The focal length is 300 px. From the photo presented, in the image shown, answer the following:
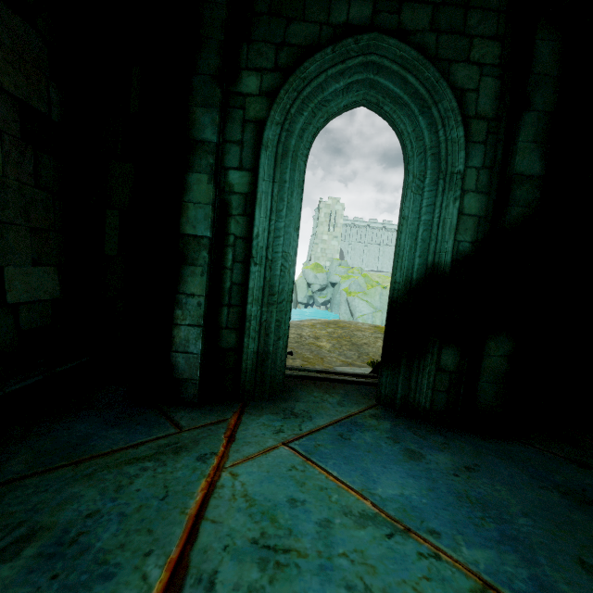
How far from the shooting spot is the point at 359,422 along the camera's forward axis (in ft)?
11.4

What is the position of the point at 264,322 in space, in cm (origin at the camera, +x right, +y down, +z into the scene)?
(-39, 32, 362)

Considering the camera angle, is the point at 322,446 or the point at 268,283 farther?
the point at 268,283

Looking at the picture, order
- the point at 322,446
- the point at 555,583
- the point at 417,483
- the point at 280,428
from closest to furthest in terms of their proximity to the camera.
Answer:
the point at 555,583, the point at 417,483, the point at 322,446, the point at 280,428

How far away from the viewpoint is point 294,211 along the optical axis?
3.74 m

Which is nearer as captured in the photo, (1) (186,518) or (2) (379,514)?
(1) (186,518)

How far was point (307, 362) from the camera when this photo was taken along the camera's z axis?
27.7 ft

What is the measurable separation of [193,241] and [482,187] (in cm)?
339

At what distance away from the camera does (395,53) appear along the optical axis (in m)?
3.32

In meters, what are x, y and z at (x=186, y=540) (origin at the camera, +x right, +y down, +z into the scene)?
(-0.66, 1.47, 1.79)

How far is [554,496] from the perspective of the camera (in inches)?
99.3

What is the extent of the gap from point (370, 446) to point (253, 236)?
2581mm

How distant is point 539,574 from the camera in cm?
180

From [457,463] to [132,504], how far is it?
9.14 ft

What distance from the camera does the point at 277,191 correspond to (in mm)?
3488

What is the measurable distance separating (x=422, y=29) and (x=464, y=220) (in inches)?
85.4

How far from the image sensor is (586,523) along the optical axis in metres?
2.24

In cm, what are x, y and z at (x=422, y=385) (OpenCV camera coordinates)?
(154, 110, 364)

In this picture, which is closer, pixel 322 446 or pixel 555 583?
pixel 555 583

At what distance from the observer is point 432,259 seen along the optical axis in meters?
3.53

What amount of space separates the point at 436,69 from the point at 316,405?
13.6 ft

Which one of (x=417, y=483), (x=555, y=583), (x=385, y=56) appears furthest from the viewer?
(x=385, y=56)

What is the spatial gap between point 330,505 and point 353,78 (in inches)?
170
